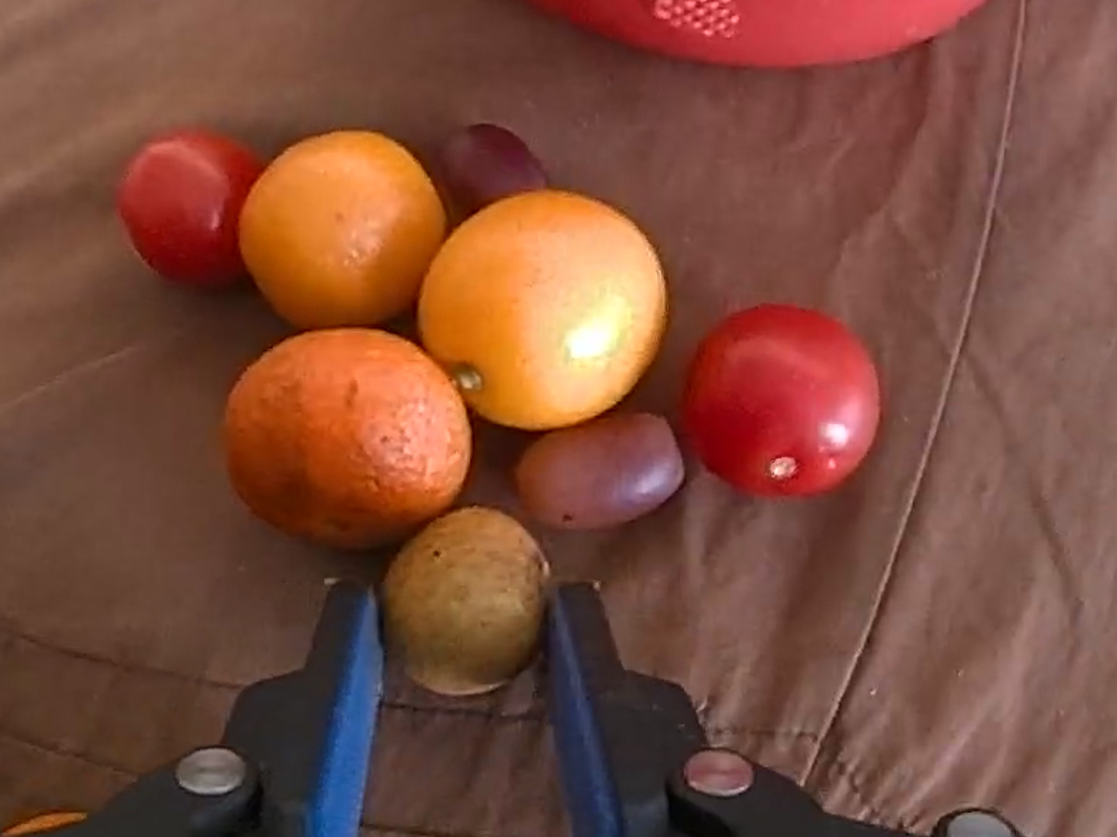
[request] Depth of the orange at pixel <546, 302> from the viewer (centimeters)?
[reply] Roughly 13 centimeters
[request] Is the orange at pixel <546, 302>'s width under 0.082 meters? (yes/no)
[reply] Yes
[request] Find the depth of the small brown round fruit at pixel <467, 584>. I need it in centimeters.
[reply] Roughly 12 centimeters
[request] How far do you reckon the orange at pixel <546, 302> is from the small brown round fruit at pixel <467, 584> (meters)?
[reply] Roughly 0.04 meters
